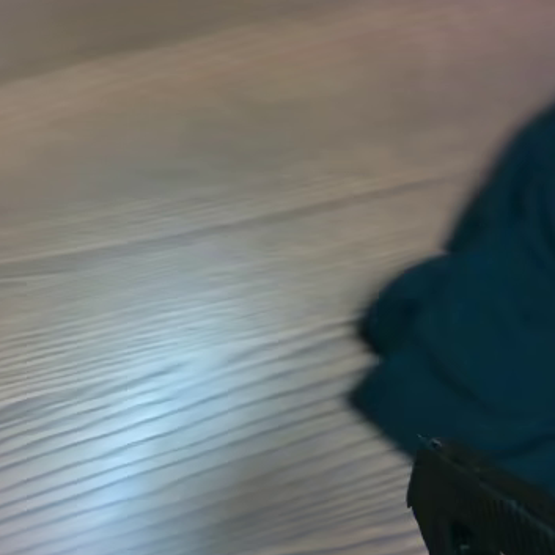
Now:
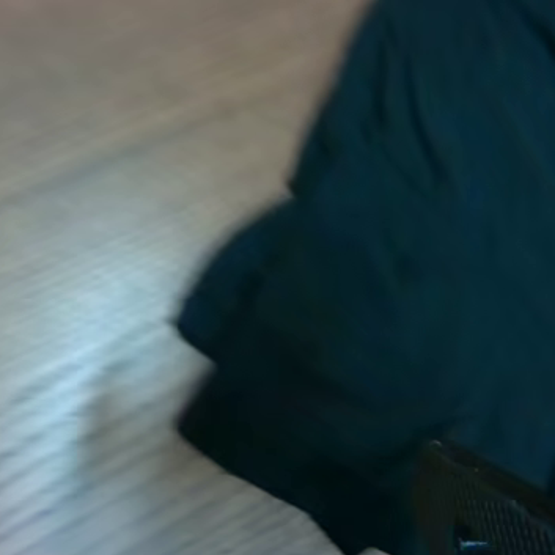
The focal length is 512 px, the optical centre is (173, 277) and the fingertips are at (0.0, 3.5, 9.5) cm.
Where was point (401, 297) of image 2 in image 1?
[523, 338]
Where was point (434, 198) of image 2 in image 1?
[554, 272]
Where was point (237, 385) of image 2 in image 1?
[396, 376]
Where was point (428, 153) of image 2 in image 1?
[552, 240]
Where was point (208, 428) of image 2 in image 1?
[375, 402]
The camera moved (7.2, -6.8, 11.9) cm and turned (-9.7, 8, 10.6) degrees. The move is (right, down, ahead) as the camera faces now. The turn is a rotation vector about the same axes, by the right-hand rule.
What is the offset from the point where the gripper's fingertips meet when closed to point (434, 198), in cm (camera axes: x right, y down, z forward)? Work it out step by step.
Same point in image 1: (554, 272)
Lens distortion: small
Corrected for the turn = (554, 272) rotated by (9.7, -8, -10.6) degrees = (447, 129)
Shift in y = 129 - 198 = -69 px
Pixels from centre = 129 - 277 = -148 px
Depth = (focal length * move down - pixels from centre * move ahead) / shift = (512 * (-6.8) - (-148) * 11.9) / (-69) = (-3481.6 - (-1761.2)) / (-69) = -1720.4 / (-69) = 24.9 cm
Right of the camera = (x - centre x) * depth / focal length = (434 - 173) * 24.9 / 512 = 12.7 cm
Down from the camera = (y - centre y) * depth / focal length = (198 - 277) * 24.9 / 512 = -3.8 cm
From the fingertips = (right, down, depth) - fingertips = (12.7, -3.8, 24.9) - (0.0, 3.5, 9.5) = (12.7, -7.3, 15.4) cm
Is that point where the fingertips would close? no
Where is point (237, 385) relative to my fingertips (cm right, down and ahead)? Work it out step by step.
Same point in image 1: (396, 376)
Lens distortion: small
Corrected for the turn = (396, 376) rotated by (9.7, -8, -10.6) degrees = (319, 252)
Shift in y = 252 - 385 = -133 px
Pixels from centre = 252 - 277 = -25 px
Depth = (focal length * move down - pixels from centre * move ahead) / shift = (512 * (-6.8) - (-25) * 11.9) / (-133) = (-3481.6 - (-297.5)) / (-133) = -3184.1 / (-133) = 23.9 cm
Right of the camera = (x - centre x) * depth / focal length = (237 - 173) * 23.9 / 512 = 3.0 cm
Down from the camera = (y - centre y) * depth / focal length = (385 - 277) * 23.9 / 512 = 5.0 cm
From the fingertips = (right, down, depth) - fingertips = (3.0, 5.0, 23.9) - (0.0, 3.5, 9.5) = (3.0, 1.5, 14.4) cm
Is that point where the fingertips would close? no
